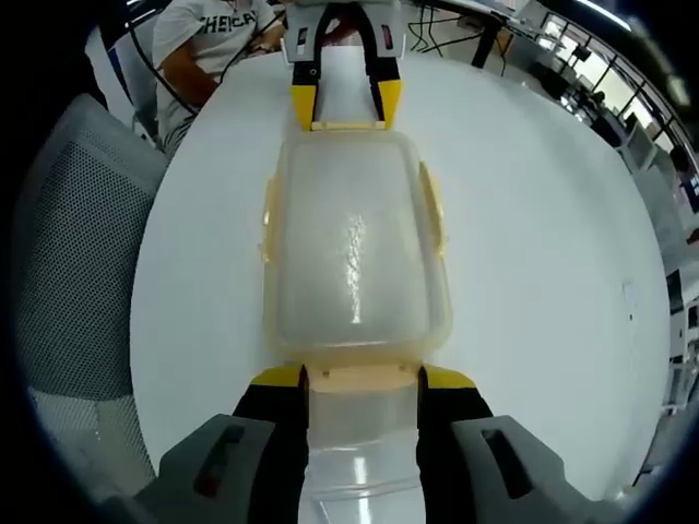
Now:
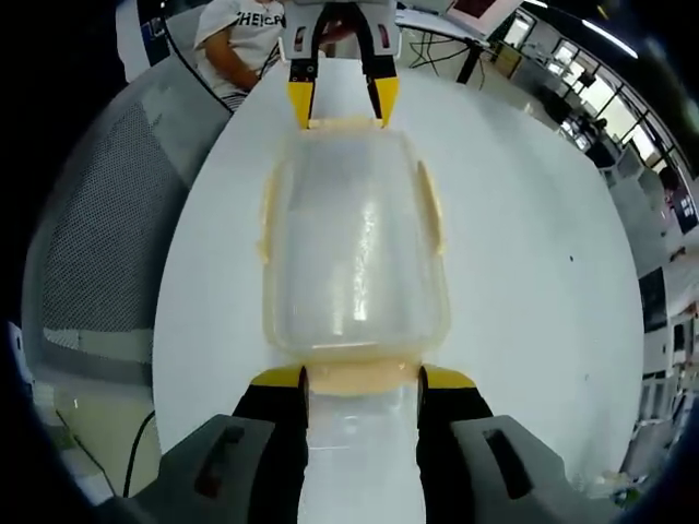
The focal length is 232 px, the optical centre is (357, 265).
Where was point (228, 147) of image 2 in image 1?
[162, 233]
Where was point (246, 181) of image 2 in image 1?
[193, 313]
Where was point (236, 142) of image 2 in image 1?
[171, 221]
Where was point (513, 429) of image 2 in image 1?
on the gripper
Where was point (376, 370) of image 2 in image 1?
moved
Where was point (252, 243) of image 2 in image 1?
hidden
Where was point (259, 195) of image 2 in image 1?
[219, 347]
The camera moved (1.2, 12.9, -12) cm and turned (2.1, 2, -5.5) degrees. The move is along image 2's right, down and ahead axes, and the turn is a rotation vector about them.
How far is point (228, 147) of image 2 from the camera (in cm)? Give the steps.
Same point in image 1: (162, 233)
Lens distortion: too large to triangulate
Depth by eye ≈ 26.2 cm
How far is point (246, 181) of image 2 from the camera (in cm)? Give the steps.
Same point in image 1: (193, 313)
Lens distortion: too large to triangulate
Depth by eye ≈ 24.5 cm
